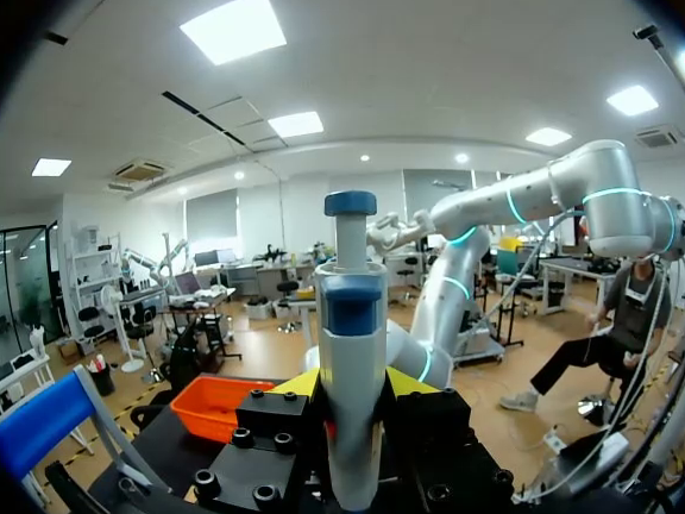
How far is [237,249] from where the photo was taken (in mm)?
5193

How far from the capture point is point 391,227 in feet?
8.66

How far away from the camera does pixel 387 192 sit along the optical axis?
5.06 m

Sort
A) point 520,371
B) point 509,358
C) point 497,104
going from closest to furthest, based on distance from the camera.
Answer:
point 520,371
point 509,358
point 497,104

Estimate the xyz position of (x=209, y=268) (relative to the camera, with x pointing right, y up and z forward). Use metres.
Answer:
(-3.007, -0.212, 5.174)

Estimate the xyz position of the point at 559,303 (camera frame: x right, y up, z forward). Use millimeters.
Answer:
(3121, -610, 2595)

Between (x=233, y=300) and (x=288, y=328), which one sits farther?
(x=233, y=300)

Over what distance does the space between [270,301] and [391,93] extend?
3.39 meters

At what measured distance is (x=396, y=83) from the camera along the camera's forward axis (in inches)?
79.19

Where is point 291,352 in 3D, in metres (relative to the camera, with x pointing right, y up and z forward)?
(-0.536, -0.995, 2.477)

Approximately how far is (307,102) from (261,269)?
2.67 m

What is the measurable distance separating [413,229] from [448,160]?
3525 mm

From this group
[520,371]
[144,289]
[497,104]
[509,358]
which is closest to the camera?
[520,371]

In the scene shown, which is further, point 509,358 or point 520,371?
point 509,358

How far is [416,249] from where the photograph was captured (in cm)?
489.3

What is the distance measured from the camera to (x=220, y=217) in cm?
516.5

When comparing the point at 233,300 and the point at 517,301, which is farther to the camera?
the point at 233,300

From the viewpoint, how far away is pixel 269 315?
3674 millimetres

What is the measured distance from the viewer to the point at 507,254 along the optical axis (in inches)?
81.47

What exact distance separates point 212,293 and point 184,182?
3.03m

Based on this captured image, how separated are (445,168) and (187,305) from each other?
5.17 meters

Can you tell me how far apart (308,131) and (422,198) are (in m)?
2.98

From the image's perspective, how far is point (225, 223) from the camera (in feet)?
16.97
